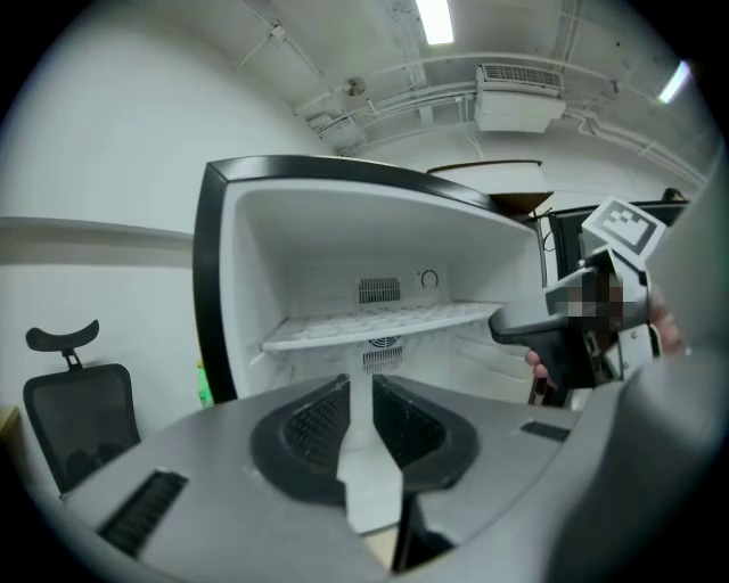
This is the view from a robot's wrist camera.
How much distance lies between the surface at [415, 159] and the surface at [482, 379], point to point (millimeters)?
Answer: Just about 2361 mm.
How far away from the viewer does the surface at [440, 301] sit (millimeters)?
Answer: Around 379 mm.
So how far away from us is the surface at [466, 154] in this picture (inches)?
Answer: It's 59.6 in away.
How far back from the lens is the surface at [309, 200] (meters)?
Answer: I'd estimate 0.115 m.
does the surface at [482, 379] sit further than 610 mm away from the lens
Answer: No
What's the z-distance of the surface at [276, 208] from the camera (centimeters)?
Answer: Roughly 11.5 cm.
